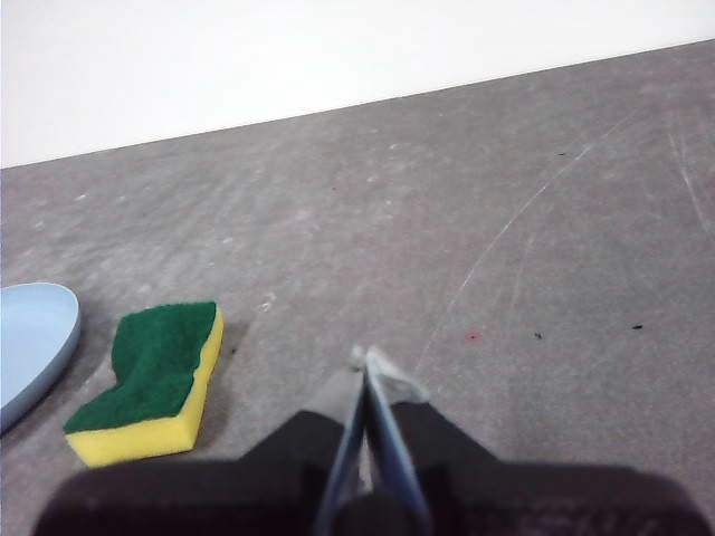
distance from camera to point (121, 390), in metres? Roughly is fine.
0.28
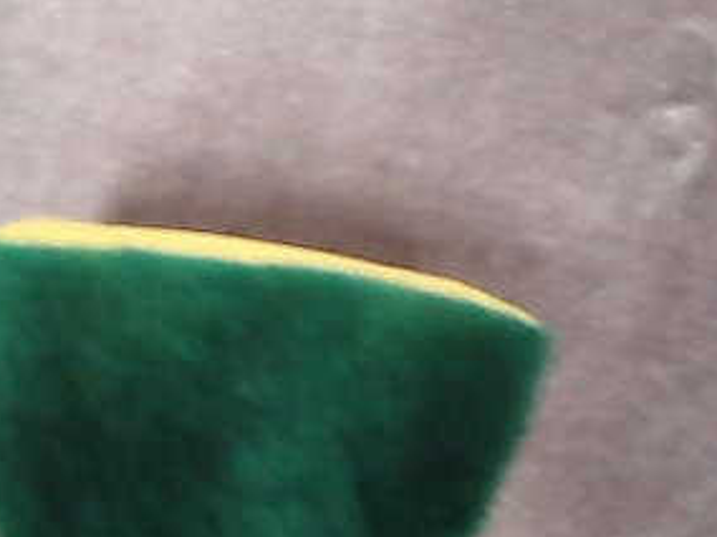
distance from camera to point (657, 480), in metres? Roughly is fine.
0.16
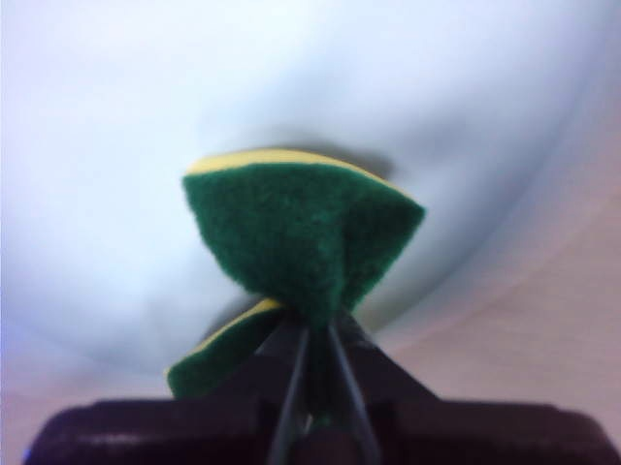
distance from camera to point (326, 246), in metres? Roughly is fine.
0.14
